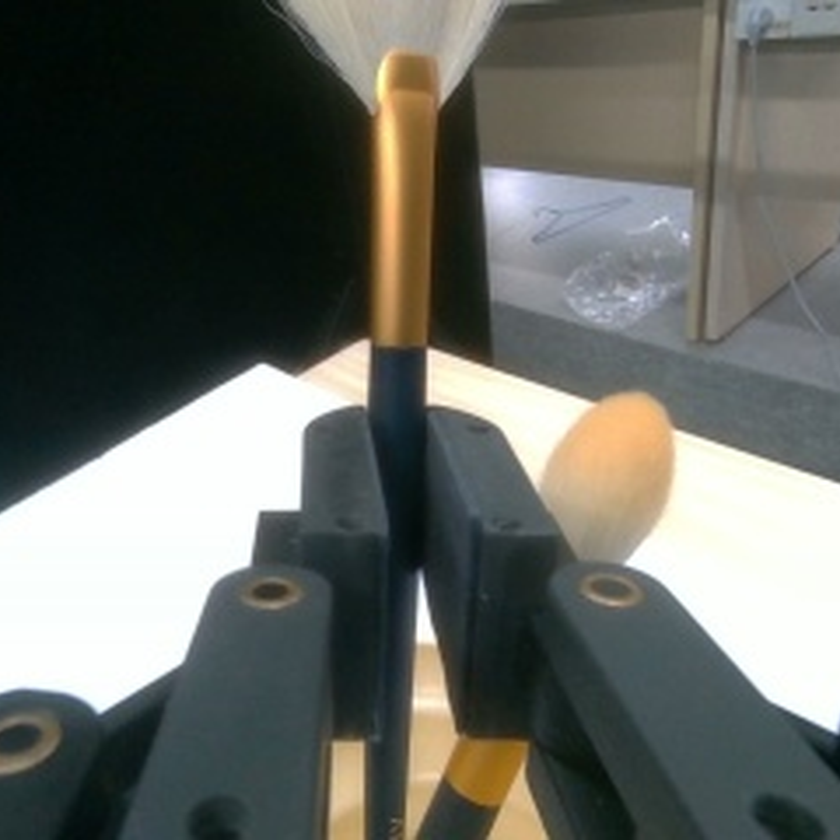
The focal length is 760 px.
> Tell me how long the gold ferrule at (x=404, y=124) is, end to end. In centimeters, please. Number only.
3.2
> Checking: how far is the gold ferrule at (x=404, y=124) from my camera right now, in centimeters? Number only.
8.5
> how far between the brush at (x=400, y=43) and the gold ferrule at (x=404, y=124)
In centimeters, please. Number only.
1.0
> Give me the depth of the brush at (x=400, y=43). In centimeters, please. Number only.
8.6
